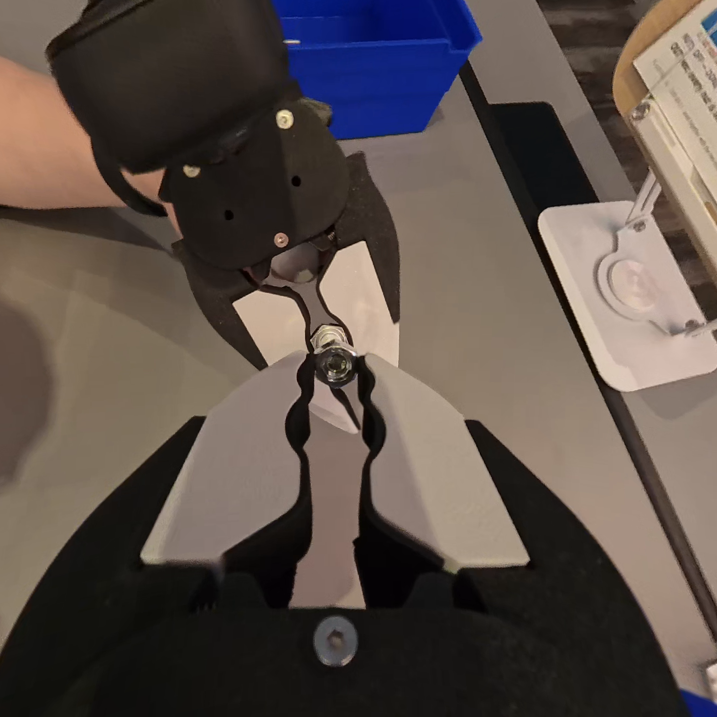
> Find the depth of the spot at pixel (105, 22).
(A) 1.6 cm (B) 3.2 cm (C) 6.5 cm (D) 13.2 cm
C
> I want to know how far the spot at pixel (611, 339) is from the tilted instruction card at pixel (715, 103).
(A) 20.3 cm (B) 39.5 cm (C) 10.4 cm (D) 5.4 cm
A
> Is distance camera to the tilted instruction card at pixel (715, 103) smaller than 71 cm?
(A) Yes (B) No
A
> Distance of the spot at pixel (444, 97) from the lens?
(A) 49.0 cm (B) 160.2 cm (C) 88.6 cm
A
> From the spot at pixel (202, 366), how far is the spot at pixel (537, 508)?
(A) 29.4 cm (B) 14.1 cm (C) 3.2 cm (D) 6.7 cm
A
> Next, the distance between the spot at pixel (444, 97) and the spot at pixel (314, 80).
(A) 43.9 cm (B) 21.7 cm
B
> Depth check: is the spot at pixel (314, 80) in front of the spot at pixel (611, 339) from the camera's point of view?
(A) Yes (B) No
A
